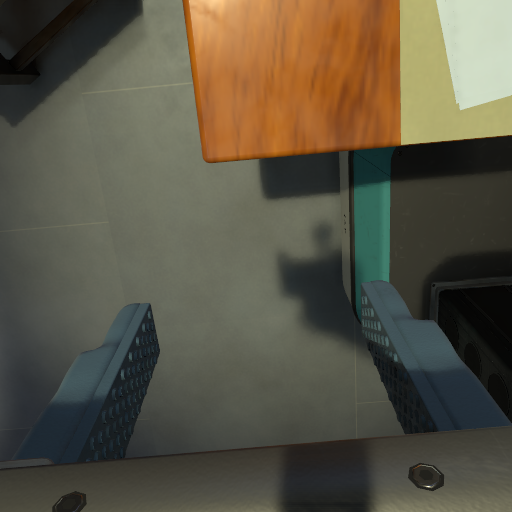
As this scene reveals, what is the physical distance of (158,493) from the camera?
67mm

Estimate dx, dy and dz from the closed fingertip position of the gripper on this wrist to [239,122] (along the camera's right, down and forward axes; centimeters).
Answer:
(-1.4, -13.0, 21.8)

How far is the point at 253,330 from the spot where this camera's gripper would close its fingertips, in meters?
1.118

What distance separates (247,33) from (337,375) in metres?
1.109

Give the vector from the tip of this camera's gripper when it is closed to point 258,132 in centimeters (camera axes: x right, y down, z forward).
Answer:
(0.1, -12.2, 22.1)

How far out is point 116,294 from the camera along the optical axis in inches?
48.31

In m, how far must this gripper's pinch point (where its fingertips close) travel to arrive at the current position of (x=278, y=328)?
1.116

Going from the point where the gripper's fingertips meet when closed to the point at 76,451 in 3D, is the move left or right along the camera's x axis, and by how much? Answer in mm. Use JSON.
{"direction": "left", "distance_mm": 37}

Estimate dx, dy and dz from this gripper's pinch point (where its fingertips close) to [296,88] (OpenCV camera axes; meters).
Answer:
(0.032, -0.154, 0.209)

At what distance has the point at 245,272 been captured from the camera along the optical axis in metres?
1.206

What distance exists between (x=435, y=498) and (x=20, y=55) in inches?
42.45

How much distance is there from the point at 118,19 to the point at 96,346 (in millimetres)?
816

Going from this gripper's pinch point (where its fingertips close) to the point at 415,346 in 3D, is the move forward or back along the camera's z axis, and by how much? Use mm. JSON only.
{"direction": "back", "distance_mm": 45}

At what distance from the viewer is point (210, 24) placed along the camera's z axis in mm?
355

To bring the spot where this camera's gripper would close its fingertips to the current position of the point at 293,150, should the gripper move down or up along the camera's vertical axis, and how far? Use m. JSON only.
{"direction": "up", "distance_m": 0.109}

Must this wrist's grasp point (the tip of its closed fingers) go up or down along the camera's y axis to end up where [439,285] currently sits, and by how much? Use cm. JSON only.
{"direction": "down", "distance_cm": 3.6}

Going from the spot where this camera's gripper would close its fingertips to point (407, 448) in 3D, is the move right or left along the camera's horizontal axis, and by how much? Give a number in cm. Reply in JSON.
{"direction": "right", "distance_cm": 2.2}

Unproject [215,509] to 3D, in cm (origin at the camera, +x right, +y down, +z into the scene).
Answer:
(-0.5, 3.4, 6.4)

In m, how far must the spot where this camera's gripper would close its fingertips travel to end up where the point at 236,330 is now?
1.119

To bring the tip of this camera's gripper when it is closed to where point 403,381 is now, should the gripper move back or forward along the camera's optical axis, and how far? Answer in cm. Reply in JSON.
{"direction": "back", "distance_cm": 5.2}
